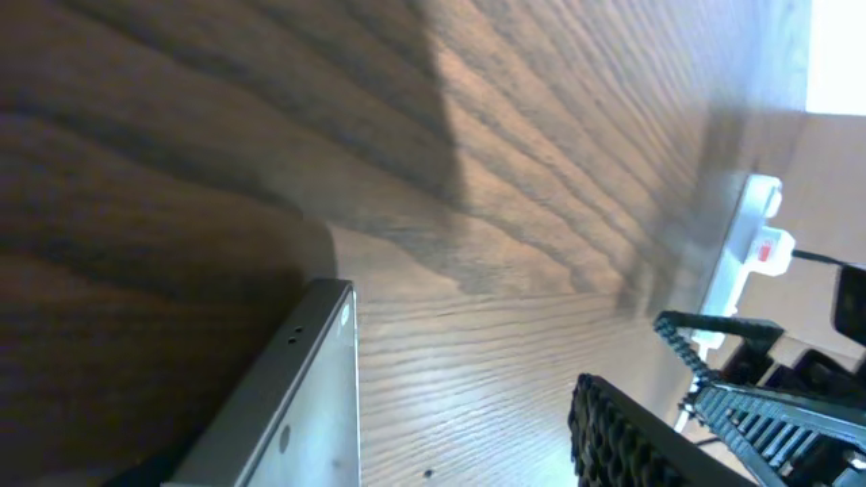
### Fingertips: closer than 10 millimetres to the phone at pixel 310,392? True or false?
False.

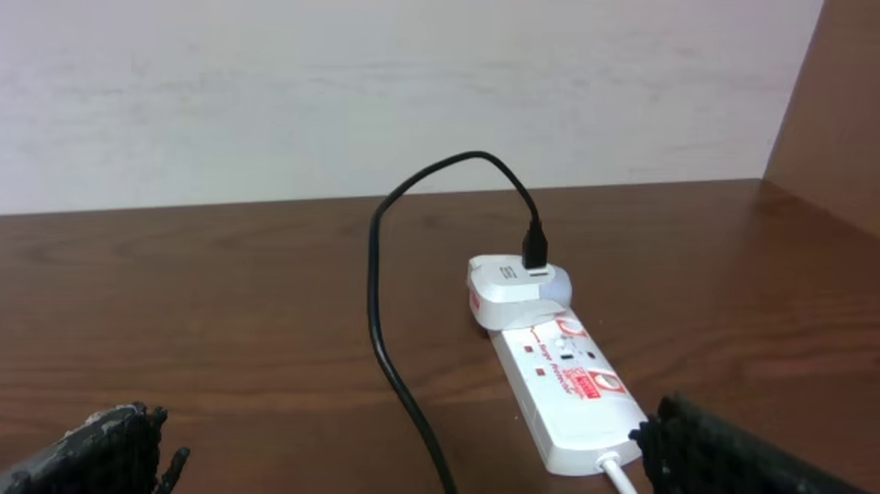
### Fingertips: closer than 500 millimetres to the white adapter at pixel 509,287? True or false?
True.

